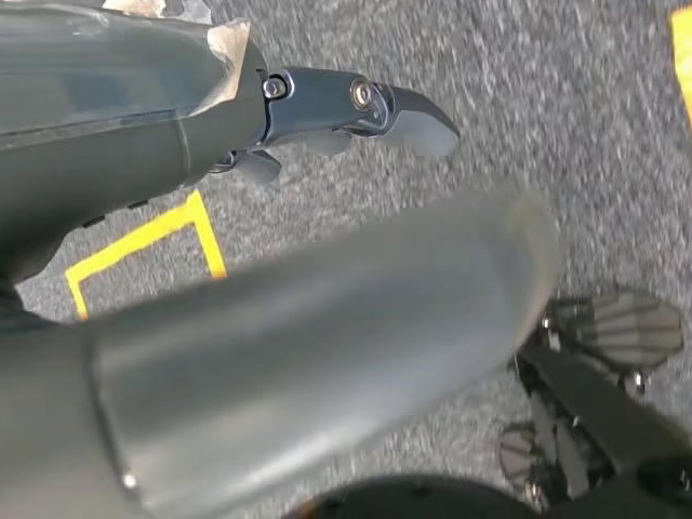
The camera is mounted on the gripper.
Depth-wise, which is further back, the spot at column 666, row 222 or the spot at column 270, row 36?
spot at column 270, row 36

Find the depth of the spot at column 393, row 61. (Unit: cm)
48.5

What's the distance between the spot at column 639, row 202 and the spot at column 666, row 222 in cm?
2.6

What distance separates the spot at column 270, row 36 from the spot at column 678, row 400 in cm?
56.7

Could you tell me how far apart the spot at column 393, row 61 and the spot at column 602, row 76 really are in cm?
19.7

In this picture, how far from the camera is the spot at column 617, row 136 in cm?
40.0

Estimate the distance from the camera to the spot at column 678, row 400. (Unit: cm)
42.1

